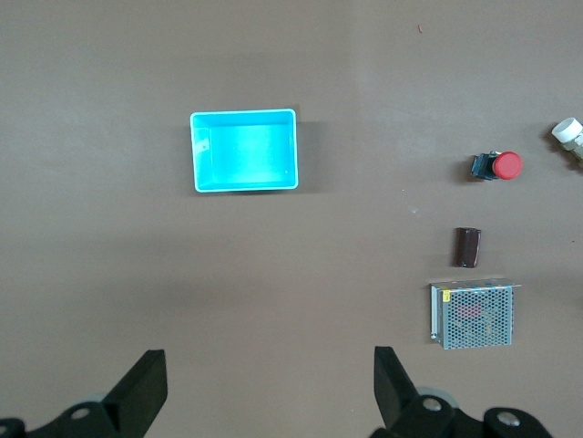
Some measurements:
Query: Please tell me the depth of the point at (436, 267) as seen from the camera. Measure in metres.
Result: 0.579 m
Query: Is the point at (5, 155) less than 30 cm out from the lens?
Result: no
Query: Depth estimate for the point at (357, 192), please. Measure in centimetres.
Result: 56.3 cm
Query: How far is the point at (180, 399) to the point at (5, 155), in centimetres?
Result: 49.0 cm
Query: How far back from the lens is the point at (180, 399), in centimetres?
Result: 61.0 cm
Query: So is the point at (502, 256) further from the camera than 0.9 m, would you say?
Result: no
